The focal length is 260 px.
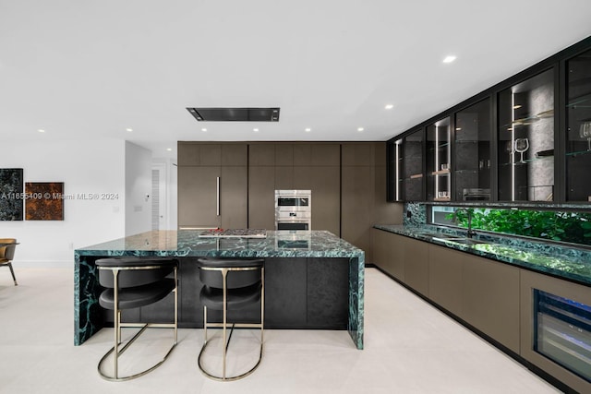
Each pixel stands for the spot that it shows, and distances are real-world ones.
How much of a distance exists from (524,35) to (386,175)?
347 centimetres

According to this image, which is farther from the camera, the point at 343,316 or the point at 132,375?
the point at 343,316

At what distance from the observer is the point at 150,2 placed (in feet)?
5.16

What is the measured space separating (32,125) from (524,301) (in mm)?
6688

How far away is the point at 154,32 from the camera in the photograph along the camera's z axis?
73.2 inches

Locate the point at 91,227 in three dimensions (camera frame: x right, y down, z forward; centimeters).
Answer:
(-411, 61, 522)

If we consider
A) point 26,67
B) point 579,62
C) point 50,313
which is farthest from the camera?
point 50,313

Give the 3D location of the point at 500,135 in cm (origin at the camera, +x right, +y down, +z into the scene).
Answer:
(210, -63, 265)

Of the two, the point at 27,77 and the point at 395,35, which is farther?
the point at 27,77

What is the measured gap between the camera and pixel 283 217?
5215mm

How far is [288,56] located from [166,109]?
2.08m

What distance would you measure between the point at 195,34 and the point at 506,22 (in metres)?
2.15

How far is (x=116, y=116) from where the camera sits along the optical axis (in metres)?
3.75

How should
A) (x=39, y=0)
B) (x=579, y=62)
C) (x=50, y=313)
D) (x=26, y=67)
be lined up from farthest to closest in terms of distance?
(x=50, y=313) > (x=26, y=67) > (x=579, y=62) > (x=39, y=0)

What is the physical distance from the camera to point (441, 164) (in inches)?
143

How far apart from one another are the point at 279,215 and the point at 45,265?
15.5 feet

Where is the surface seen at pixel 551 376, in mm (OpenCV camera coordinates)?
(1868, 1306, 1888)

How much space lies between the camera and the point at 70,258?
17.0ft

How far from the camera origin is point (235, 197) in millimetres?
5207

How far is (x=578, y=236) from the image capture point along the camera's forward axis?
232 centimetres

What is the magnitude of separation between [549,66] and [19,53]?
14.4ft

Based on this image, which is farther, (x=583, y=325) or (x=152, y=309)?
(x=152, y=309)

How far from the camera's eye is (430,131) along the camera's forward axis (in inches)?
152
